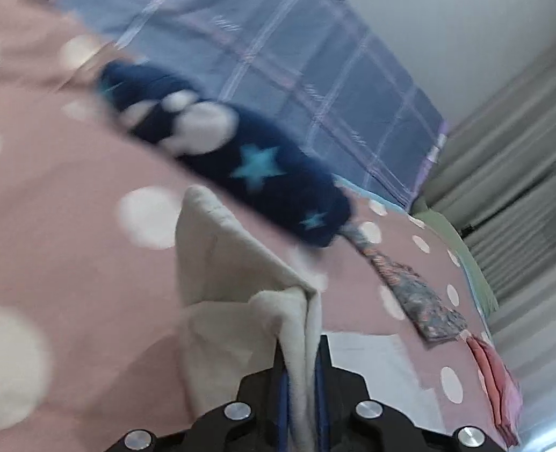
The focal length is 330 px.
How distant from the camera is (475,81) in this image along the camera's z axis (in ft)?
4.399

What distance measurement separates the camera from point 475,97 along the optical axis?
1419mm

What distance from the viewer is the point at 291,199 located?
1.304 feet

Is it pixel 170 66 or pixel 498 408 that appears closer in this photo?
pixel 498 408

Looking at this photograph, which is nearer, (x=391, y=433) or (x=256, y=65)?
(x=391, y=433)

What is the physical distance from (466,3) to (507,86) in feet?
1.957

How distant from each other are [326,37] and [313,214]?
2.629 feet

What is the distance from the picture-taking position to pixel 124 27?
630 mm

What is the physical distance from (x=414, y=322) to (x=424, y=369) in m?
0.095

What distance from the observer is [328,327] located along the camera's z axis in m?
0.344

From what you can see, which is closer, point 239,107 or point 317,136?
point 239,107

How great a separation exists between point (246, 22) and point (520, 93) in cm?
146.0

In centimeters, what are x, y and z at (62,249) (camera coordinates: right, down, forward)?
(-15.0, 1.2, 19.4)

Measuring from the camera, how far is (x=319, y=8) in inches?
34.88

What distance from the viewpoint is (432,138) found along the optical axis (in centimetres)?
132.8

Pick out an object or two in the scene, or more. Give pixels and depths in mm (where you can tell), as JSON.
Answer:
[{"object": "pink cloth", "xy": [497, 386], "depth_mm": 544}, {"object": "small cream-white garment", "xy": [233, 278]}, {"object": "blue plaid sheet", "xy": [282, 47], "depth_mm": 870}, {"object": "patterned cloth", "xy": [421, 299], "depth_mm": 535}, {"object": "pink polka-dot bedspread", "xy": [13, 235]}]

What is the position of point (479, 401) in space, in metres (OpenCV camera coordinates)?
(0.389, 0.333, 0.486)

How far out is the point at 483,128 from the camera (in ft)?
4.764
